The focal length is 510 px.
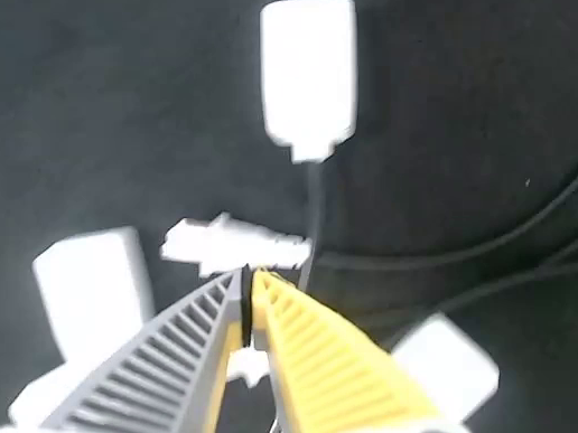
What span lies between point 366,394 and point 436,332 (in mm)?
113

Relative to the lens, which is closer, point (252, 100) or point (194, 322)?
point (194, 322)

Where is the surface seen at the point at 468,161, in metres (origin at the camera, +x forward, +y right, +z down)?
(0.197, 0.069, -0.021)

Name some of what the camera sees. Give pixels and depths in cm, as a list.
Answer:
- white block [310, 71]: 17.7 cm

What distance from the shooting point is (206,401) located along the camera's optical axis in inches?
3.84

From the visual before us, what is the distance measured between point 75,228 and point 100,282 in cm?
3.6

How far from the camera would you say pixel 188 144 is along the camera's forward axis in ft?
0.679

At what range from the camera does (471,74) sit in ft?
0.639

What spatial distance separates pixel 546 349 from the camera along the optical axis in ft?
0.650

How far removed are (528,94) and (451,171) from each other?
39mm

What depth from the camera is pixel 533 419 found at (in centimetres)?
20.0

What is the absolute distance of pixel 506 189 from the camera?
19.6 centimetres

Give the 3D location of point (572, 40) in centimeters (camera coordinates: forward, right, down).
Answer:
(19.1, 10.5, -6.5)

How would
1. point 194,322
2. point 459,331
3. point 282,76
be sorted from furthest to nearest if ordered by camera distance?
point 459,331
point 282,76
point 194,322

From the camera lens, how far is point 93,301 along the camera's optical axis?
0.193 metres

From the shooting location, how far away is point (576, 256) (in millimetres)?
194

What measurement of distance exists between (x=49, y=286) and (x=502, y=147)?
18.0 cm
